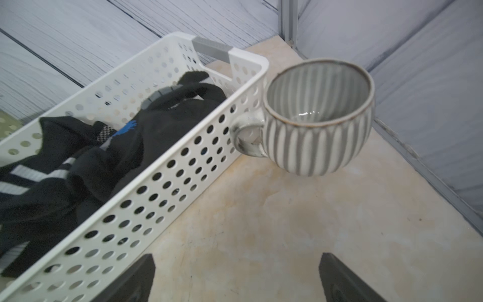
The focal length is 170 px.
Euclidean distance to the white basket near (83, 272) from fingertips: 13 centimeters
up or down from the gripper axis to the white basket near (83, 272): down
